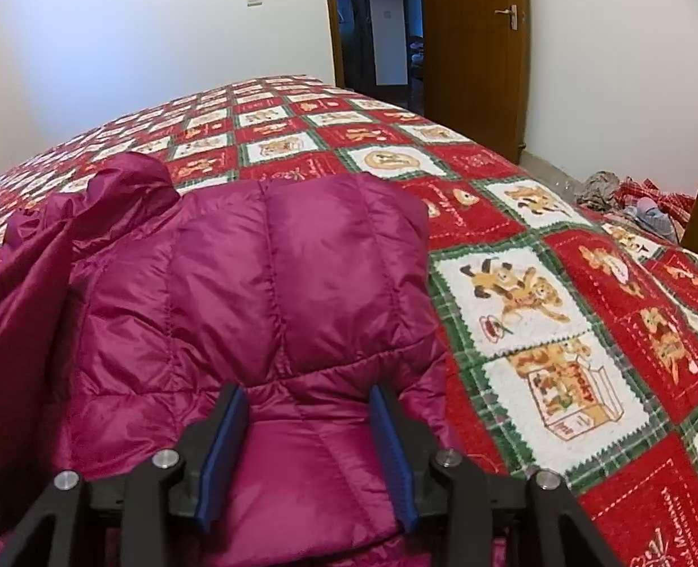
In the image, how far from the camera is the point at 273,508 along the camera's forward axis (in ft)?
0.264

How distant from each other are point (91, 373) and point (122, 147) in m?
0.592

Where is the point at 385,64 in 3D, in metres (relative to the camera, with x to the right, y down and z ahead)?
(0.511, -2.566, 3.460)

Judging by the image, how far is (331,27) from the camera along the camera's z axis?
1.716 meters

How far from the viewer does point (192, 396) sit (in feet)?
0.367

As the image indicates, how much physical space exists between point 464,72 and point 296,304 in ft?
7.974

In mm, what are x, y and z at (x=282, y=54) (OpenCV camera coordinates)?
(-350, -1383, 1719)

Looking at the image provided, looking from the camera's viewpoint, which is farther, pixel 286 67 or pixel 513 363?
pixel 286 67

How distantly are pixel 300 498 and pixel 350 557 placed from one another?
2.5 centimetres

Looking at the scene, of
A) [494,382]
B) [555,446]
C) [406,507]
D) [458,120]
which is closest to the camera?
[406,507]

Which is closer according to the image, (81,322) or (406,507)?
(406,507)

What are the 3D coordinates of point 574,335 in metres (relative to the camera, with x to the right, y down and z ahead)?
(0.115, 0.024, 0.146)

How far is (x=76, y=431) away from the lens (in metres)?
0.091

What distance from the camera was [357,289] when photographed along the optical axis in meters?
0.125

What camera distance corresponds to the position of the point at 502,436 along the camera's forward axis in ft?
0.367

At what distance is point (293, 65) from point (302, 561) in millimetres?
2236

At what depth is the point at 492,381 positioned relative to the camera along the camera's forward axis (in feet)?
0.430

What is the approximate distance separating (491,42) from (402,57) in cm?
228.2

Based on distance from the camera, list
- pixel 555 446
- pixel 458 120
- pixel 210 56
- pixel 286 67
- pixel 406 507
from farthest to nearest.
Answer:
1. pixel 458 120
2. pixel 286 67
3. pixel 210 56
4. pixel 555 446
5. pixel 406 507

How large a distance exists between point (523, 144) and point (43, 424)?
2304 millimetres

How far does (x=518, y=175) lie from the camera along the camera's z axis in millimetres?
296

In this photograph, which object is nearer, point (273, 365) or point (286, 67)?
point (273, 365)

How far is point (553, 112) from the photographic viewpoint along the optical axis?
1.512 metres
